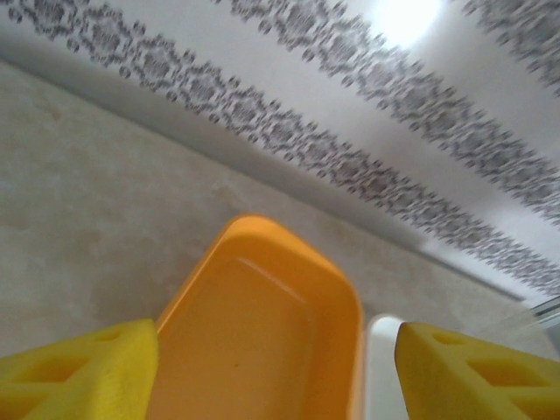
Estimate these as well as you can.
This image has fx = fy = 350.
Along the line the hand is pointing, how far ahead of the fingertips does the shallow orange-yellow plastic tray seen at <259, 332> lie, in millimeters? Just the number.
181
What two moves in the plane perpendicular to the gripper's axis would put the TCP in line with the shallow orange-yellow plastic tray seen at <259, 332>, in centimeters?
left 1.7, down 18.0
